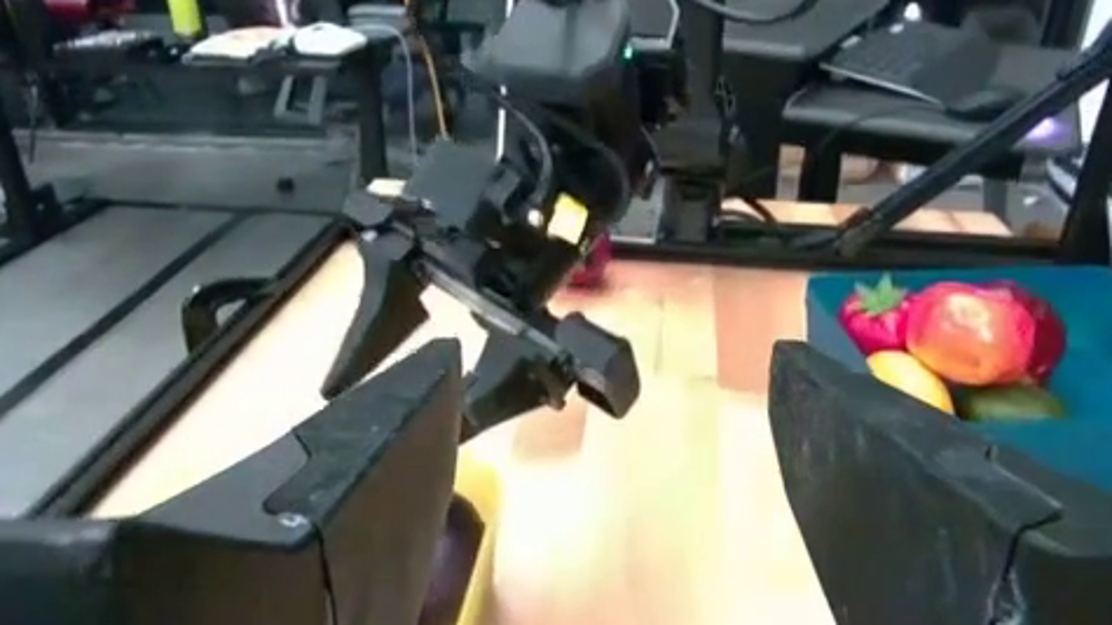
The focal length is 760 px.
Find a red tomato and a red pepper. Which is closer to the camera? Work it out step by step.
Red tomato: at (972, 328), depth ≈ 47.2 cm
Red pepper: at (872, 314), depth ≈ 54.5 cm
Compare the depths: 47.2 < 54.5
Closer: red tomato
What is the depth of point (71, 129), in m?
3.516
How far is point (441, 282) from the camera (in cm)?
37.9
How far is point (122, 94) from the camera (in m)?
3.424
